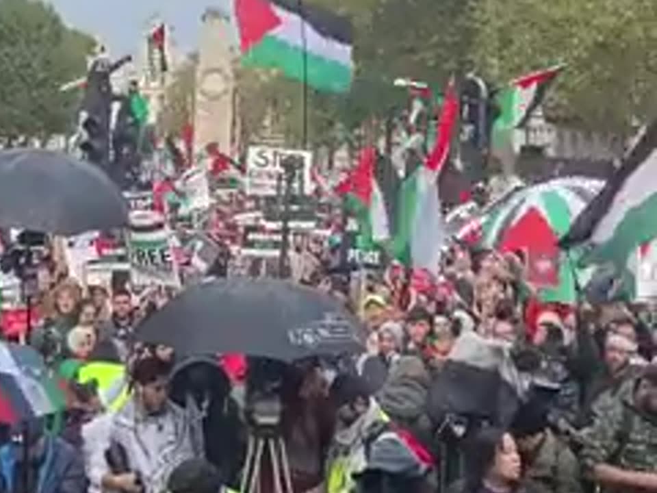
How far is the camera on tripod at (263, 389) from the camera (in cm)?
901.6
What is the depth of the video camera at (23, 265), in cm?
1322.7
